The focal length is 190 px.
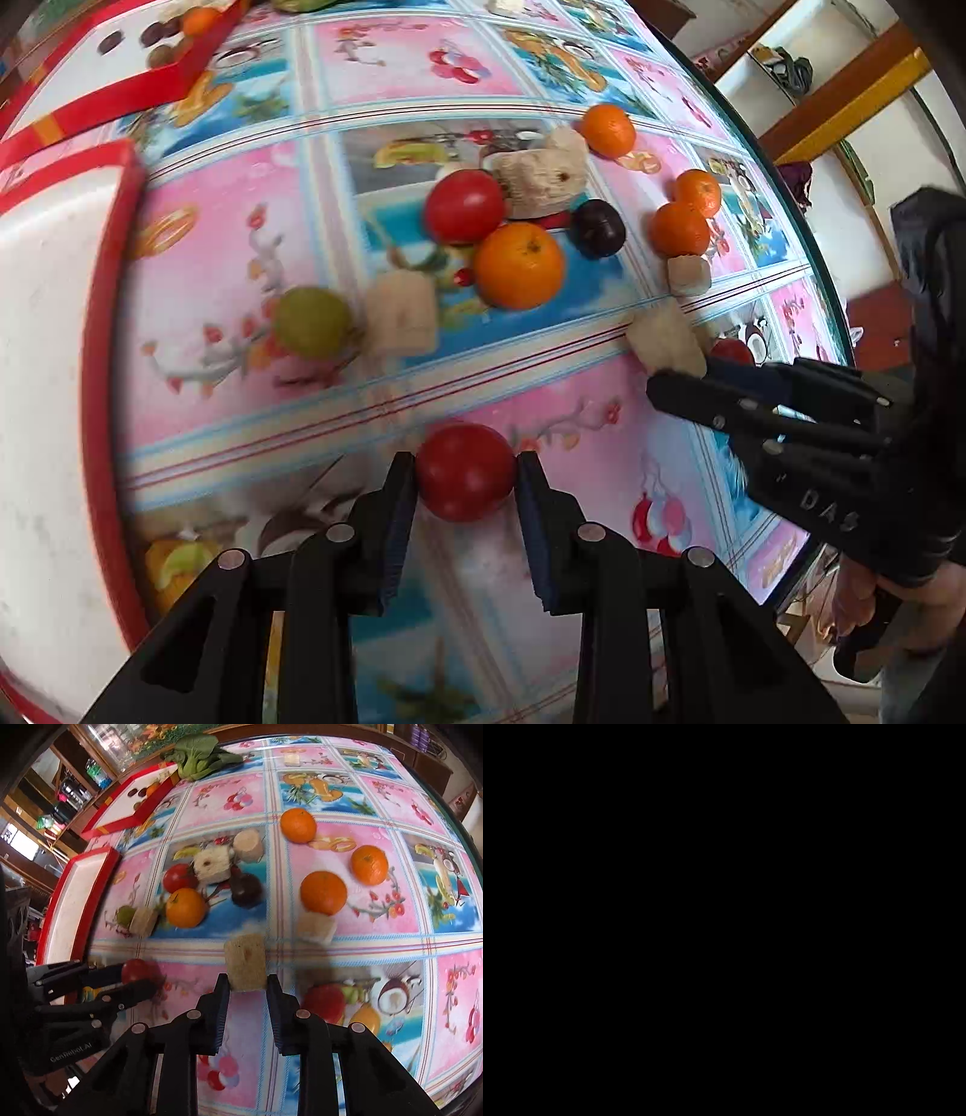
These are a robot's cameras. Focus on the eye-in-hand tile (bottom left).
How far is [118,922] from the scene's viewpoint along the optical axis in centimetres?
17.0

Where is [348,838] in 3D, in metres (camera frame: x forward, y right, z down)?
(0.155, 0.106, -0.096)

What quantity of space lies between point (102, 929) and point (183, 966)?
15.4cm

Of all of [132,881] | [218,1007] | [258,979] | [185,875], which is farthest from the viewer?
[132,881]

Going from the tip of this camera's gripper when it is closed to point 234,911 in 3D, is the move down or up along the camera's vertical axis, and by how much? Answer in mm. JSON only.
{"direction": "up", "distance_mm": 54}

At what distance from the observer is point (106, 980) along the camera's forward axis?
133mm

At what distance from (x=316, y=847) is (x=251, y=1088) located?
224 mm

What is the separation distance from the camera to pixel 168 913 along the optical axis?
0.147 meters

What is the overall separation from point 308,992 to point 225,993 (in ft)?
0.215

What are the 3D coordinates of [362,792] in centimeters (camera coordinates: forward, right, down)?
(17.2, 16.8, -20.3)

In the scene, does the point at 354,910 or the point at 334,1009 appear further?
the point at 354,910

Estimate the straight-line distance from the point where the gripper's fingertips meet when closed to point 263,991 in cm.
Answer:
1.6

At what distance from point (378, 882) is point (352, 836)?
0.069 metres

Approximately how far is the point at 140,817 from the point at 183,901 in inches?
9.53

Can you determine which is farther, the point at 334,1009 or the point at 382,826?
the point at 382,826

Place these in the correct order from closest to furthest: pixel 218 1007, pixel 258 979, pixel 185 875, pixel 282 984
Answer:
pixel 218 1007
pixel 258 979
pixel 282 984
pixel 185 875

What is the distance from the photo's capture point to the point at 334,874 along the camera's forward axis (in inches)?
4.69

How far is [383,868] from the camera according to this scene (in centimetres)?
11.2

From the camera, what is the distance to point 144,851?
0.220 meters

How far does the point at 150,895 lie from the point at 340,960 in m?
0.204

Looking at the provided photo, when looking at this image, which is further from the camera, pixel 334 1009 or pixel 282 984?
pixel 282 984

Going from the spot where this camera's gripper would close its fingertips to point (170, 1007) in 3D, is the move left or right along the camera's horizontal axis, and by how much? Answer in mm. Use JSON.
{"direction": "left", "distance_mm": 69}

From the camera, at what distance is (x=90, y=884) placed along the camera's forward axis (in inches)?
9.21

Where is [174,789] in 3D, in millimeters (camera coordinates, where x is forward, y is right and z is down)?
(274, -147, -289)

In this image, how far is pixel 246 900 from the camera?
0.464 feet

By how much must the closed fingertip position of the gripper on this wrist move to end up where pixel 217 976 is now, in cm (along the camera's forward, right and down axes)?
(1.8, -2.5, 0.0)

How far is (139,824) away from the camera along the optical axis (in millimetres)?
249
